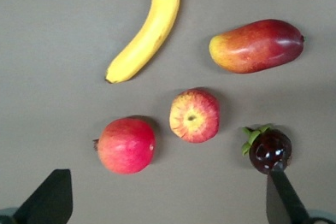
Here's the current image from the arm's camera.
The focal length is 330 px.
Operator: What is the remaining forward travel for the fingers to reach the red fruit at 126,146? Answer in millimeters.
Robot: About 268 mm.
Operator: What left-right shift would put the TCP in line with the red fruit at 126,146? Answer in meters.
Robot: 0.075 m to the left.
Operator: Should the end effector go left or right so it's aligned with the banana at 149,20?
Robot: Left.
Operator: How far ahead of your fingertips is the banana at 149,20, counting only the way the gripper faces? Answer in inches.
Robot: About 11.8 in.
